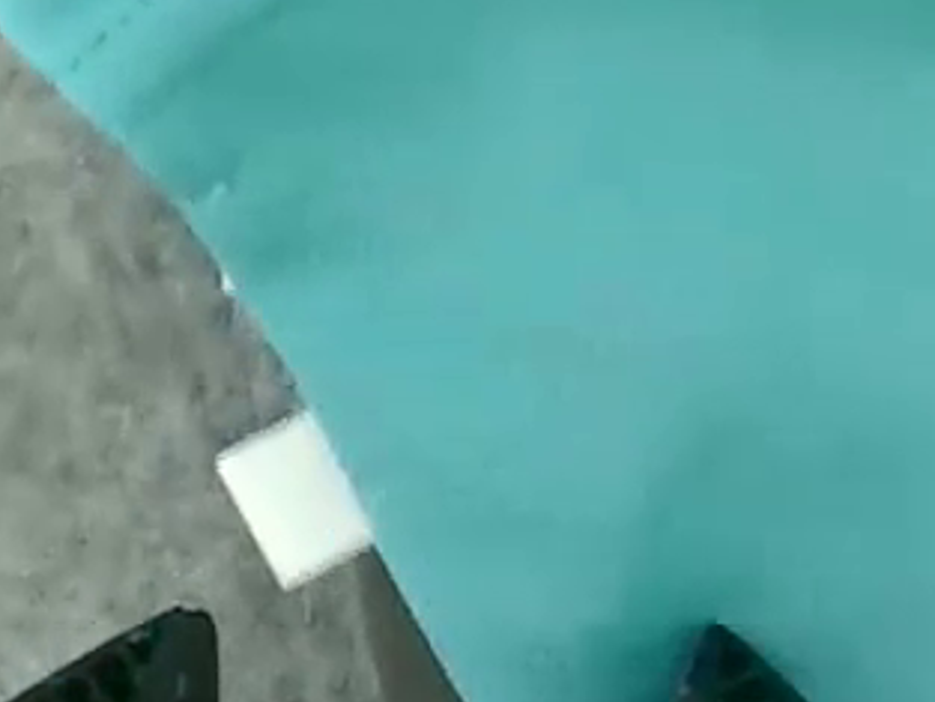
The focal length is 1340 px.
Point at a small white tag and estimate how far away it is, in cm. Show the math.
Location: (294, 500)
Edge pixels: (258, 431), (332, 567)
Size in pixels = √((332 - 258)² + (567 - 431)²) = 155 px
Real size ≈ 1.9 cm
Distance from the camera = focal length × real size / size in pixels = 1340 × 1.9 / 155 = 16.4 cm
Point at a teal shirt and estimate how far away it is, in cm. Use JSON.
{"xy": [676, 165], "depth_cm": 12.8}
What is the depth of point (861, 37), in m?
0.125
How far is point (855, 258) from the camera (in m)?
0.133
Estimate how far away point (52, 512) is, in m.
0.164
